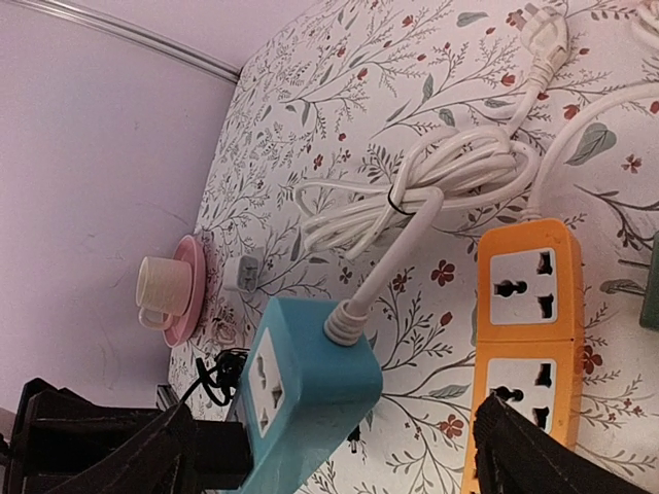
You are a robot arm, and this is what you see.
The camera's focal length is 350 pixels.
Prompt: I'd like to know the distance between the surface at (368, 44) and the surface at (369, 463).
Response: Looks like 396 mm.

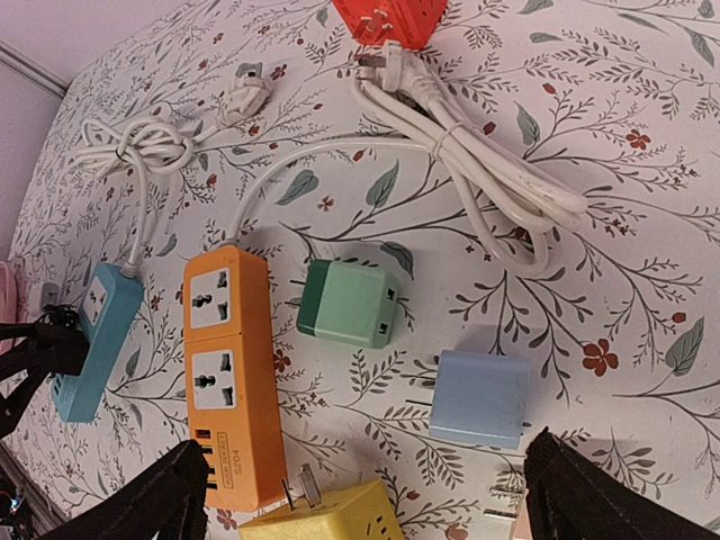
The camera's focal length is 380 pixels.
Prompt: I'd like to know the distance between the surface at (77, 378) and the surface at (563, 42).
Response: Looks like 465 mm.

